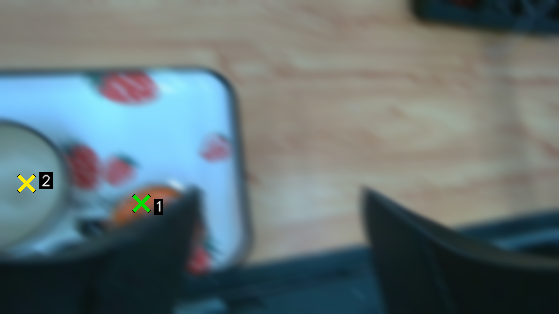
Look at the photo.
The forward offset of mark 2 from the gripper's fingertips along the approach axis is 0.097 m.
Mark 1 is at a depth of 0.269 m.
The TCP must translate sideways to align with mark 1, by 0.135 m to the left.
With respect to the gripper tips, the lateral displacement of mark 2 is 0.288 m to the left.
